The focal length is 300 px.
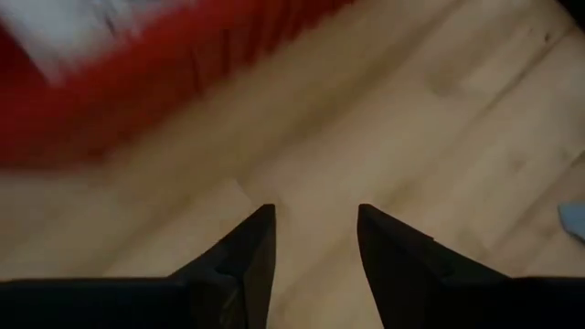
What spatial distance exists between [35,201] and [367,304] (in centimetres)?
36.2

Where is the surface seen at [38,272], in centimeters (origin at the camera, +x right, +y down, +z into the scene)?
(-24.6, 10.1, 28.2)

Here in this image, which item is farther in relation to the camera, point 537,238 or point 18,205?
point 537,238

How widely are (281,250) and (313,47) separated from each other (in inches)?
9.66

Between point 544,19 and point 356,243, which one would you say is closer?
point 356,243

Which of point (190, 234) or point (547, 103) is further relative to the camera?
point (547, 103)

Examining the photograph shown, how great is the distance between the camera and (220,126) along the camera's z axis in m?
0.332

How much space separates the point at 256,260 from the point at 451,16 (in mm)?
469

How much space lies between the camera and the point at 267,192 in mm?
330

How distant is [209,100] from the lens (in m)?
0.333

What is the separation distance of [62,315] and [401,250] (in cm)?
6.5

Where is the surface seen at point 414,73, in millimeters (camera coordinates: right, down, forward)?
(156, -124, 385)

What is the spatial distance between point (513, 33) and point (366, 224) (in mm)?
487

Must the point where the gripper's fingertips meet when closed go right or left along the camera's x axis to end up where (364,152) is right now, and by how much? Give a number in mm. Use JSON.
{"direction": "right", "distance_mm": 73}

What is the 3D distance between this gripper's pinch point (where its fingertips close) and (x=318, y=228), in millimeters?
230

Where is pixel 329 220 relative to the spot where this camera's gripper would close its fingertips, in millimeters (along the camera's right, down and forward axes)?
(29, 41, 228)

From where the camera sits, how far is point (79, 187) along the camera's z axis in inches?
11.73

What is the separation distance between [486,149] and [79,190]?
48.1cm

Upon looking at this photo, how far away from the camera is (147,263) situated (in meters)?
0.299

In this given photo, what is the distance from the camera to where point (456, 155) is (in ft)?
1.239

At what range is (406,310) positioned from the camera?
7.1 centimetres

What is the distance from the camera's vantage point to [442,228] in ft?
1.178

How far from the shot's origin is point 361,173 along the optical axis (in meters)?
0.352

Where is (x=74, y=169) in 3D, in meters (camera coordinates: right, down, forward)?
(-0.226, 0.001, 0.300)

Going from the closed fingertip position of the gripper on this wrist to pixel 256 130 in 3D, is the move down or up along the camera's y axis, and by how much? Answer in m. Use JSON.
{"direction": "up", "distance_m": 0.062}
